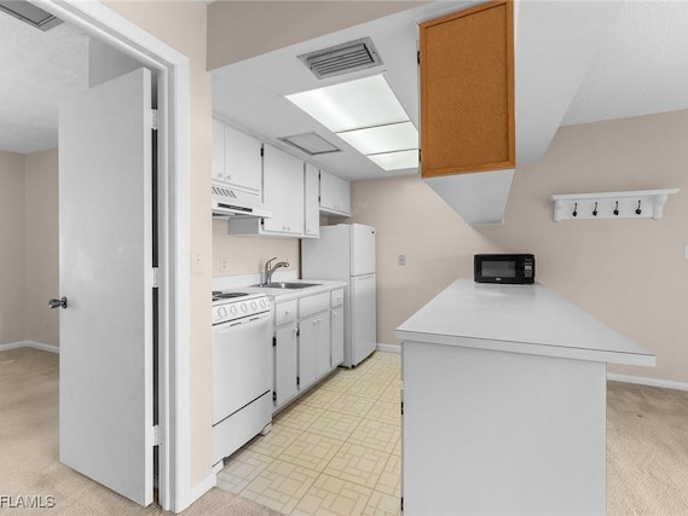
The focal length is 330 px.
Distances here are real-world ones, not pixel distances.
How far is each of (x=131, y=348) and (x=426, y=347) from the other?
1.38 metres

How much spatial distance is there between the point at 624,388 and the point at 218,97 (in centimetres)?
397

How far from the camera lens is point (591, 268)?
300 cm

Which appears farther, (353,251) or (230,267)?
(353,251)

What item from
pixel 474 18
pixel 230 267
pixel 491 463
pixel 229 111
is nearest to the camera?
pixel 491 463

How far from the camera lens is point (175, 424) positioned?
158 centimetres

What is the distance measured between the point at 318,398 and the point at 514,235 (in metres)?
2.48

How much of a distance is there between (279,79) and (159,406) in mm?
1815

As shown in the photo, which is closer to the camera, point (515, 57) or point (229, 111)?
point (515, 57)

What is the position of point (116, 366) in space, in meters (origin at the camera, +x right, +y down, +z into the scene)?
(-1.10, 0.53, 1.65)

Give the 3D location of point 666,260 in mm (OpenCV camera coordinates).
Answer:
(2828, 22, 2752)

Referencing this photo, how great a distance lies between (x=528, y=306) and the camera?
1558 mm

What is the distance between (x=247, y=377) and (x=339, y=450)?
0.72m

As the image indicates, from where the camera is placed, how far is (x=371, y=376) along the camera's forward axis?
3262mm

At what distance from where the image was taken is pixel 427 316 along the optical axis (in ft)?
4.43

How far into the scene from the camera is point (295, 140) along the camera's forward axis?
9.32ft

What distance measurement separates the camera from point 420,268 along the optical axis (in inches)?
153

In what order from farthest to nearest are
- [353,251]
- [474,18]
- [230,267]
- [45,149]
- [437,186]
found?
[45,149] > [353,251] > [230,267] > [437,186] > [474,18]

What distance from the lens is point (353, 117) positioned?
8.21 feet

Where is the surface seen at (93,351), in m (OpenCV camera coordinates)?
(-1.27, 0.47, 1.73)

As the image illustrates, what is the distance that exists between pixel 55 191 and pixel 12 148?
2.30ft

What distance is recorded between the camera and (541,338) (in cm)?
96
